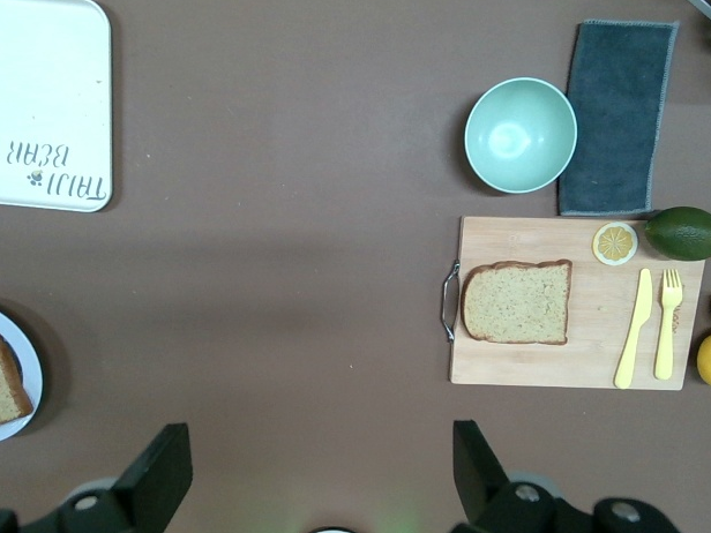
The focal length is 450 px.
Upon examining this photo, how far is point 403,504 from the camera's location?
2.217ft

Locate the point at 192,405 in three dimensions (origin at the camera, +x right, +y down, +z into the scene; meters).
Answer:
(-0.240, 0.205, 0.652)

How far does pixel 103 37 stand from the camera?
55.7 centimetres

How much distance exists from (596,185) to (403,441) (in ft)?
1.459

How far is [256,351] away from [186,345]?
0.102 metres

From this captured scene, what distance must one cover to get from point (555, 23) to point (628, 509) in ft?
1.992

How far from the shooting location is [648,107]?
56.4cm

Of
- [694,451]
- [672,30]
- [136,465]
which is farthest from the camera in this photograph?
[694,451]

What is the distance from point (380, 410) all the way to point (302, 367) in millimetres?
129

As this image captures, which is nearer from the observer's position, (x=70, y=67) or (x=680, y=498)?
(x=70, y=67)

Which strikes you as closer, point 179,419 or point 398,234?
point 398,234

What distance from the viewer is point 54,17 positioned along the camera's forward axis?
1.821ft

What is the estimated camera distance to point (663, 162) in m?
0.579

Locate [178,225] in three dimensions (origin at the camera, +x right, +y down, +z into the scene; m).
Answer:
(-0.241, -0.056, 0.603)

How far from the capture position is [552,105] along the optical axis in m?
0.532

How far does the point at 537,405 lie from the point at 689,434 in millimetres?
227

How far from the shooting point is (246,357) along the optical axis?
0.636m

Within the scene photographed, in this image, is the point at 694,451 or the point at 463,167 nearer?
the point at 463,167

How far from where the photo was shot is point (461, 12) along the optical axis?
1.802 ft

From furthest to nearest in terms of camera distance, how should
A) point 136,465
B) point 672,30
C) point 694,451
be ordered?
point 694,451 → point 672,30 → point 136,465

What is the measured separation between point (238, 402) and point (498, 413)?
377 mm

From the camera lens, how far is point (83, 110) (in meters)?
0.575

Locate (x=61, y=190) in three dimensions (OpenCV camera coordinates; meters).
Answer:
(-0.396, -0.102, 0.594)
